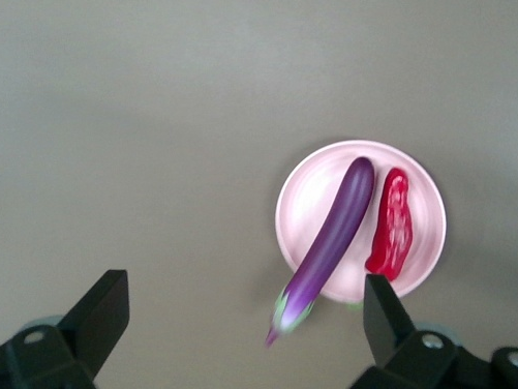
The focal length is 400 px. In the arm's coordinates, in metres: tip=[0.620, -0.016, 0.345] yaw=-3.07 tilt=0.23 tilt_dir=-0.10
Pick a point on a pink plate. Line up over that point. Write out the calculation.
Pink plate: at (311, 186)
Going straight down, the gripper lands at: (325, 180)
Offset right in the image ≈ -0.017 m
Offset up in the image ≈ -0.008 m
Image right, in the arm's axes = (cos(yaw), sin(yaw)) = (cos(-3.07), sin(-3.07)) = (-0.997, -0.072)
Image up, in the arm's axes = (-sin(yaw), cos(yaw)) = (0.072, -0.997)
Move = offset right × image right + offset up × image up = -0.017 × (-0.997, -0.072) + (-0.008) × (0.072, -0.997) = (0.016, 0.009) m
Goal = tip + move = (0.620, -0.016) + (0.016, 0.009) = (0.636, -0.007) m
Distance to move = √(0.016² + 0.009²) = 0.018 m
Lined up to begin with (within 0.02 m)? 0.018 < 0.02, so yes
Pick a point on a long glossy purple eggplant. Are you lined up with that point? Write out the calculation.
Long glossy purple eggplant: at (343, 220)
Going straight down, the gripper lands at: (325, 180)
Offset right in the image ≈ 0.024 m
Offset up in the image ≈ -0.038 m
Image right, in the arm's axes = (cos(yaw), sin(yaw)) = (cos(-3.07), sin(-3.07)) = (-0.997, -0.072)
Image up, in the arm's axes = (-sin(yaw), cos(yaw)) = (0.072, -0.997)
Move = offset right × image right + offset up × image up = 0.024 × (-0.997, -0.072) + (-0.038) × (0.072, -0.997) = (-0.027, 0.036) m
Goal = tip + move = (0.620, -0.016) + (-0.027, 0.036) = (0.593, 0.020) m
Distance to move = √((-0.027)² + 0.036²) = 0.045 m
Lined up (within 0.02 m)? 0.045 ≥ 0.02, so no
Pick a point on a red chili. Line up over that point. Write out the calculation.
Red chili: at (394, 236)
Going straight down, the gripper lands at: (325, 180)
Offset right in the image ≈ 0.080 m
Offset up in the image ≈ -0.058 m
Image right, in the arm's axes = (cos(yaw), sin(yaw)) = (cos(-3.07), sin(-3.07)) = (-0.997, -0.072)
Image up, in the arm's axes = (-sin(yaw), cos(yaw)) = (0.072, -0.997)
Move = offset right × image right + offset up × image up = 0.080 × (-0.997, -0.072) + (-0.058) × (0.072, -0.997) = (-0.084, 0.052) m
Goal = tip + move = (0.620, -0.016) + (-0.084, 0.052) = (0.536, 0.036) m
Distance to move = √((-0.084)² + 0.052²) = 0.099 m
Lined up to begin with (within 0.02 m)? 0.099 ≥ 0.02, so no
